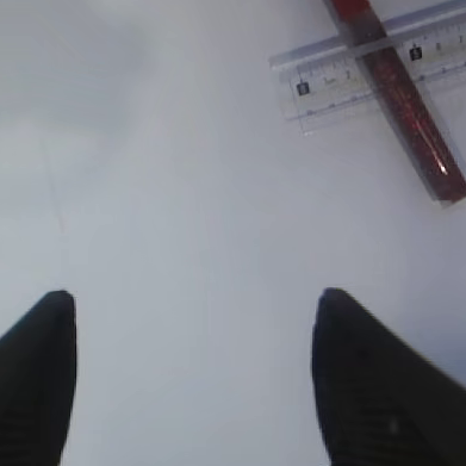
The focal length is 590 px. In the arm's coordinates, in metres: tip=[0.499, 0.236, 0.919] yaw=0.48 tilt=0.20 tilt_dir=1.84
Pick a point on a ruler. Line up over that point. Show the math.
Ruler: pixel (443, 41)
Spot straight below the gripper: (177, 187)
Error right in the picture: about 0.115 m
Error up in the picture: about 0.067 m
Picture right, in the arm's axes = (cos(yaw), sin(yaw)) = (cos(0.48), sin(0.48)) = (0.887, 0.462)
Picture up, in the arm's axes = (-sin(yaw), cos(yaw)) = (-0.462, 0.887)
Move = error right * picture right + error up * picture up = 0.115 * (0.887, 0.462) + 0.067 * (-0.462, 0.887) = (0.071, 0.113) m
New position = tip + move = (0.499, 0.236) + (0.071, 0.113) = (0.570, 0.349) m
Distance to move = sqrt(0.071^2 + 0.113^2) = 0.133 m
Already lined up (within 0.02 m)? 0.133 >= 0.02, so no
